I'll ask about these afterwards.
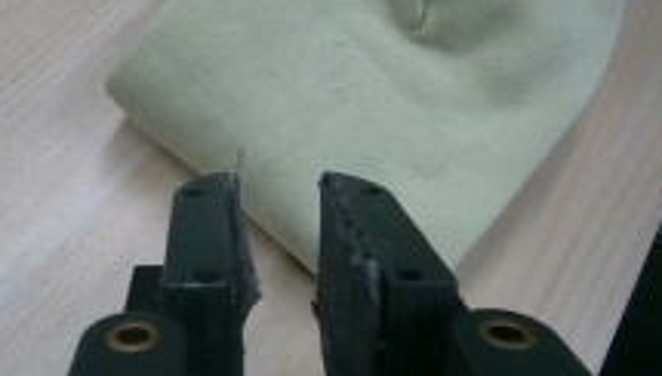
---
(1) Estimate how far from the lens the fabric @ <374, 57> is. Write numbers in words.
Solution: Sixteen centimetres
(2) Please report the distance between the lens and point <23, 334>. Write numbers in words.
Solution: Twelve centimetres
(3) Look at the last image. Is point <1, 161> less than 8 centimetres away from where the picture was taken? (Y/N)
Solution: N
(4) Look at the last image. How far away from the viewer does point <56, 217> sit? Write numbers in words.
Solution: Fourteen centimetres
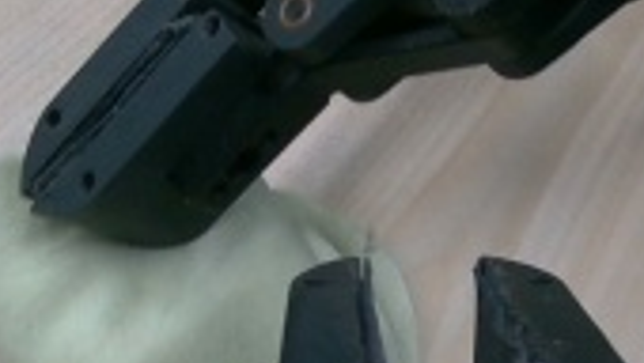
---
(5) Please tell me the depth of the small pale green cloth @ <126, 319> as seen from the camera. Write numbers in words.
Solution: Thirteen centimetres
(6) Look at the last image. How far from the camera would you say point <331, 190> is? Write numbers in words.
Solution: Seventeen centimetres
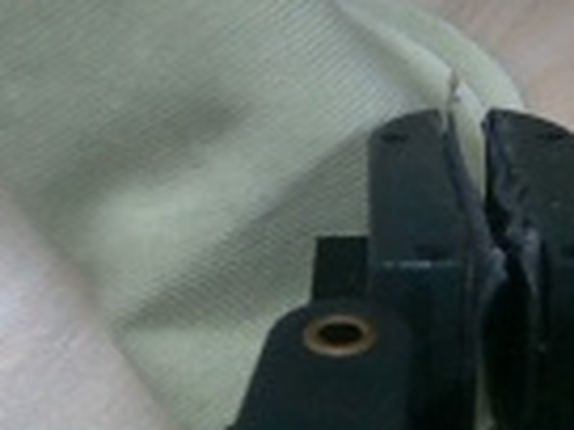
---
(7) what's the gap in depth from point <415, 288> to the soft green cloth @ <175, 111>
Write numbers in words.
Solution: Five centimetres
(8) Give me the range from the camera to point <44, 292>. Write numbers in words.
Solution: Fourteen centimetres
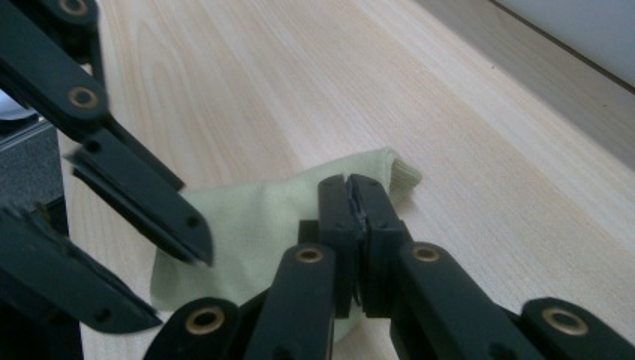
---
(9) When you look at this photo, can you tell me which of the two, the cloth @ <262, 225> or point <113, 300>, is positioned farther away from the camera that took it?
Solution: The cloth @ <262, 225>
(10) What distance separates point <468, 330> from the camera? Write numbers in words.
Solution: Five centimetres
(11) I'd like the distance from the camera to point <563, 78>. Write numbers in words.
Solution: Fifteen centimetres
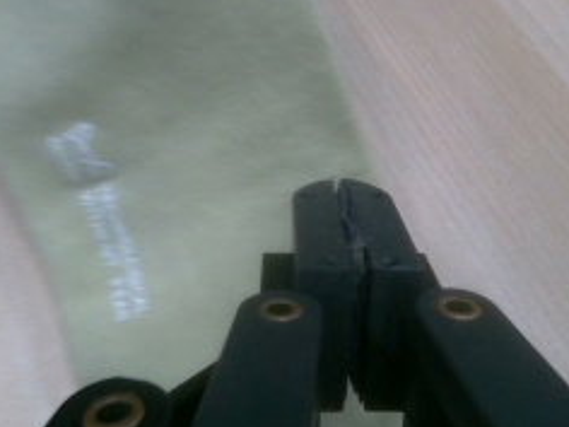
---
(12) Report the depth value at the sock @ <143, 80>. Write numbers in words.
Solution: Thirteen centimetres
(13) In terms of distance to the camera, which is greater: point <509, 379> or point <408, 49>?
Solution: Point <408, 49>
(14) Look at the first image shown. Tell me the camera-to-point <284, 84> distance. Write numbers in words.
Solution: Fifteen centimetres
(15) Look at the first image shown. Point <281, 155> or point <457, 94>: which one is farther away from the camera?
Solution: Point <457, 94>
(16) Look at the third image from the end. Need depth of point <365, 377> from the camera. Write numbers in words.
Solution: Six centimetres
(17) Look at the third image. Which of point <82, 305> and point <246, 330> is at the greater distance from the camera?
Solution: Point <82, 305>
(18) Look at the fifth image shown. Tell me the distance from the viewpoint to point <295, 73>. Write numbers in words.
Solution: Thirteen centimetres
